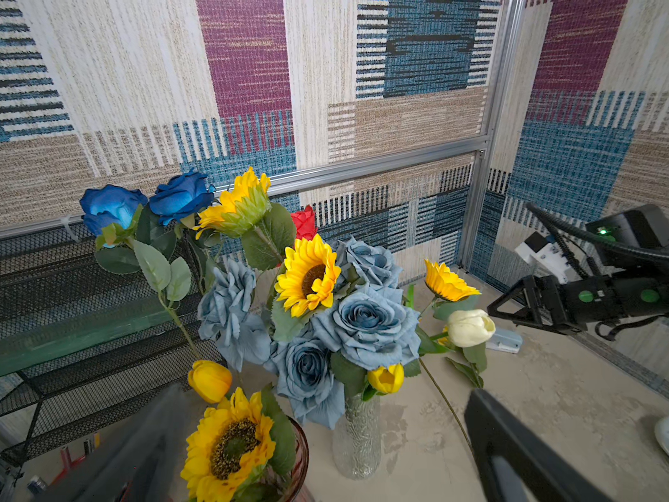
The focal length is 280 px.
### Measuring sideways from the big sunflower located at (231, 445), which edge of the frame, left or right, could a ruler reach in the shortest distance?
left

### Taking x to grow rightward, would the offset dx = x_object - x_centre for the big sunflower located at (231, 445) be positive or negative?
negative

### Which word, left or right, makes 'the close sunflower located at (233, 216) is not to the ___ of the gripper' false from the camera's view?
left

